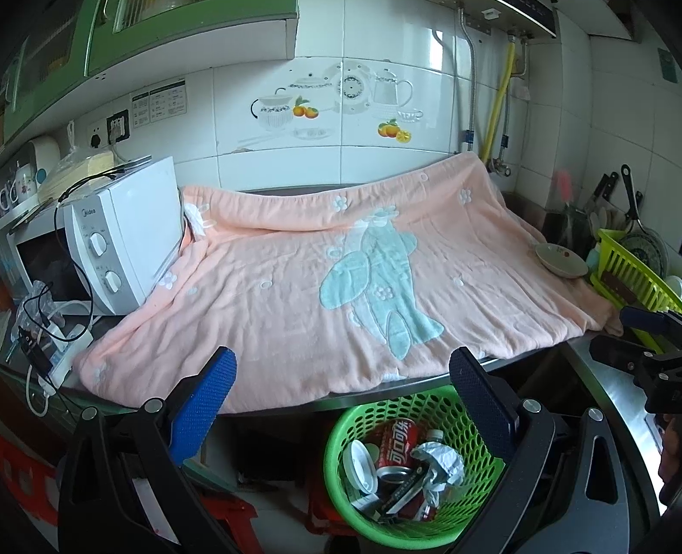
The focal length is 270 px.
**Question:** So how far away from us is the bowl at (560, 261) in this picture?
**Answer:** 57.6 cm

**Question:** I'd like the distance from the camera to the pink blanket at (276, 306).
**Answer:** 44.7 cm

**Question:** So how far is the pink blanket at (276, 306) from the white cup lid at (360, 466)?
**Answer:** 29.5 cm

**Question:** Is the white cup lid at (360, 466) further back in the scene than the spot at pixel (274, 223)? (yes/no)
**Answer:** no

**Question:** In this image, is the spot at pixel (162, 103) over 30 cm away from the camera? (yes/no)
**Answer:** yes

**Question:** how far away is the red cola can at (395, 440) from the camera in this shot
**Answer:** 37.2 cm

